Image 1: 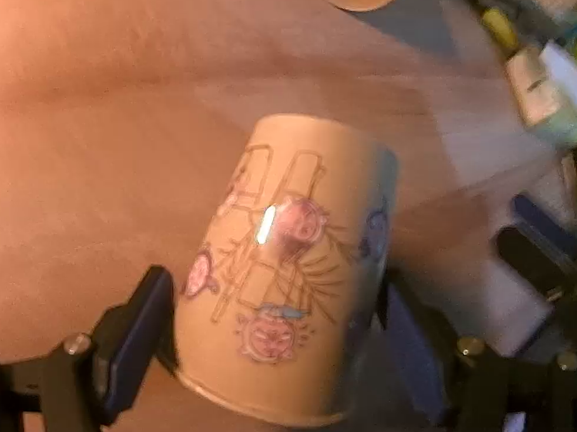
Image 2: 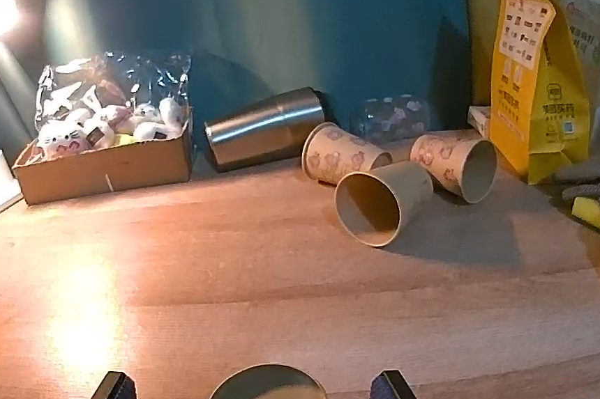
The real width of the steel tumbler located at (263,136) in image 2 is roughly 0.081 m.
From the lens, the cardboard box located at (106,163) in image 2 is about 0.529 m away.
